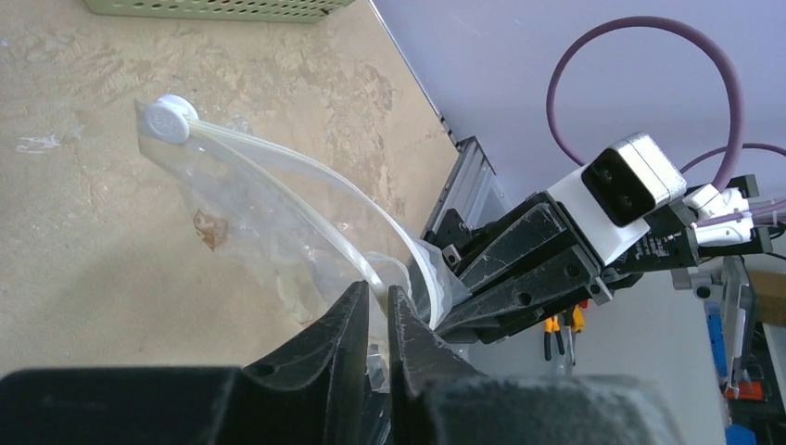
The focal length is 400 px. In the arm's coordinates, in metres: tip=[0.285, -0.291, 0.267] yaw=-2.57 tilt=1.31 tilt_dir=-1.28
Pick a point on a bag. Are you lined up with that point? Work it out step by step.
Bag: at (282, 215)
Where the gripper would land if lowered straight down: (148, 329)
Offset right in the image ~ -0.024 m, ignoring height (the point only appears right of the landing spot because of the viewpoint)
Offset up in the image ~ 0.032 m
Image right, in the arm's axes = (cos(yaw), sin(yaw)) = (cos(-2.57), sin(-2.57)) = (-0.841, -0.541)
Image up, in the arm's axes = (-sin(yaw), cos(yaw)) = (0.541, -0.841)
Move = offset right * image right + offset up * image up = -0.024 * (-0.841, -0.541) + 0.032 * (0.541, -0.841) = (0.037, -0.014) m
New position = tip + move = (0.285, -0.291) + (0.037, -0.014) = (0.322, -0.305) m
Distance to move = sqrt(0.037**2 + (-0.014)**2) = 0.040 m
Lined up (within 0.02 m)? 0.040 >= 0.02, so no
